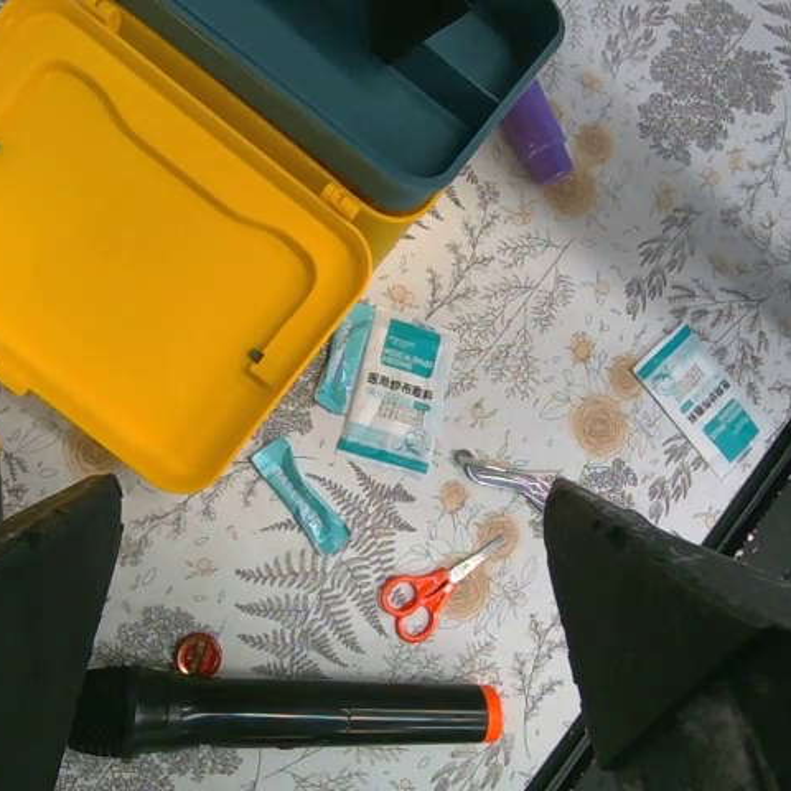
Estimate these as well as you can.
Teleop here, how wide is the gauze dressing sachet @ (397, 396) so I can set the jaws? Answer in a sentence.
A gripper closing on the gauze dressing sachet @ (397, 396) needs an opening of about 57 mm.
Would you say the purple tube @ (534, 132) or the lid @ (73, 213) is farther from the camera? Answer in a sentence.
Measured from the camera, the farther of the purple tube @ (534, 132) and the lid @ (73, 213) is the purple tube.
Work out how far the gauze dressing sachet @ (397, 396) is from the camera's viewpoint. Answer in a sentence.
The distance from the camera to the gauze dressing sachet @ (397, 396) is 456 mm.
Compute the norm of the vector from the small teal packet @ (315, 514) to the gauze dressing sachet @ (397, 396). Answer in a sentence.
The estimated distance from the gauze dressing sachet @ (397, 396) to the small teal packet @ (315, 514) is 92 mm.
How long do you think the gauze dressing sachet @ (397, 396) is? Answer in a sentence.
In real life, the gauze dressing sachet @ (397, 396) is about 92 mm long.
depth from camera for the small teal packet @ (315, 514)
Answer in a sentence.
The small teal packet @ (315, 514) is at a depth of 434 mm.
